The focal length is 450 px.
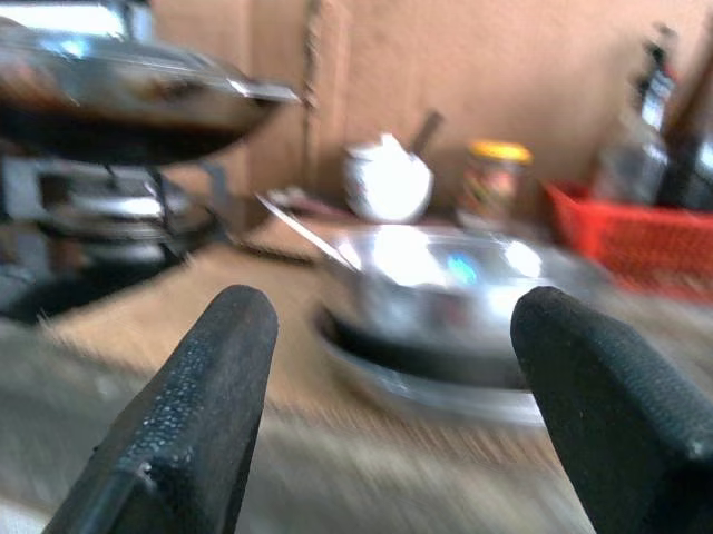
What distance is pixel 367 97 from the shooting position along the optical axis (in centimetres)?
66.5

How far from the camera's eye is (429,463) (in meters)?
0.189

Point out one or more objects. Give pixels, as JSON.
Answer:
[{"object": "bowl", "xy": [447, 279]}]

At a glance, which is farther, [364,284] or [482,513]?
[364,284]

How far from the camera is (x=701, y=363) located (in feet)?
0.999

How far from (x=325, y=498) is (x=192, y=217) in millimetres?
393

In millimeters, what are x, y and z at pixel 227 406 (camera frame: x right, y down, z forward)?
(-19, 22, 69)

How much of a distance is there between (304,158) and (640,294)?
495mm

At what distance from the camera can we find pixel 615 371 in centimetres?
6.7

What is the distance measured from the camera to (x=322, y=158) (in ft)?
2.330

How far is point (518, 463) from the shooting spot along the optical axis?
193 millimetres

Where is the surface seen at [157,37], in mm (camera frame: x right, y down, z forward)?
(-305, -346, 703)

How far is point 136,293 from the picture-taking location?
30.9 centimetres

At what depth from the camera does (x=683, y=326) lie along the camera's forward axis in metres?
0.361

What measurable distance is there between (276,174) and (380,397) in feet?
1.976

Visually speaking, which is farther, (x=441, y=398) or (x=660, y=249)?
(x=660, y=249)

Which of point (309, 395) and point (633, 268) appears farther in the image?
point (633, 268)

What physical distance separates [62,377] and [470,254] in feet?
0.747
